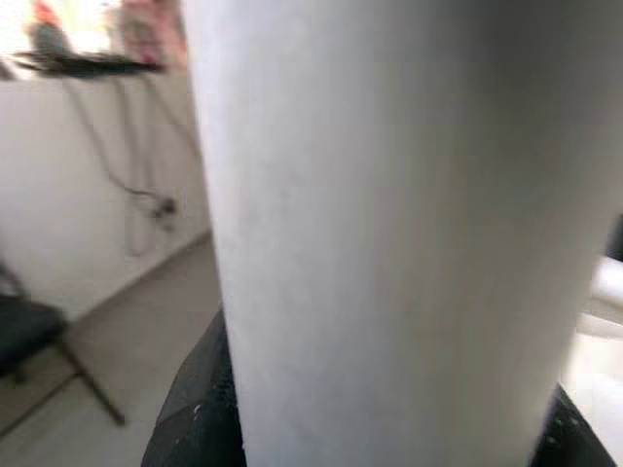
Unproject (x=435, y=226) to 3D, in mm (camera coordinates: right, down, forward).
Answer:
(16, 0, 51)

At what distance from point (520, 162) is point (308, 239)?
0.03m

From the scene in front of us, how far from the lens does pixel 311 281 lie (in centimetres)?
5.4

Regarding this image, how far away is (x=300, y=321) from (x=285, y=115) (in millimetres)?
29

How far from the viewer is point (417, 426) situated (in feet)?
0.19

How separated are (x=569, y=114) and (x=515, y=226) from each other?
1.6 cm

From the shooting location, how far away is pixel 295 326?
0.188 feet

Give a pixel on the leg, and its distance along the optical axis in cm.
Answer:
(388,233), 5.1 cm

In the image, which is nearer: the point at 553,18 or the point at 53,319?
the point at 553,18

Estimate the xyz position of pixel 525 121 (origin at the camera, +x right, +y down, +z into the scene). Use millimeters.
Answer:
(27, -13, 49)

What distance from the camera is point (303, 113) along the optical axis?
0.165 feet

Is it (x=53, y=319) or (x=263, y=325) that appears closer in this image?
(x=263, y=325)

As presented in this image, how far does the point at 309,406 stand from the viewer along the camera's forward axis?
0.06m

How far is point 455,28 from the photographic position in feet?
0.15

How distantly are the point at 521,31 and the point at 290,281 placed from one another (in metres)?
0.04

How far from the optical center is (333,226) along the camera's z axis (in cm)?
5.2

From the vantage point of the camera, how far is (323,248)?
0.172 feet
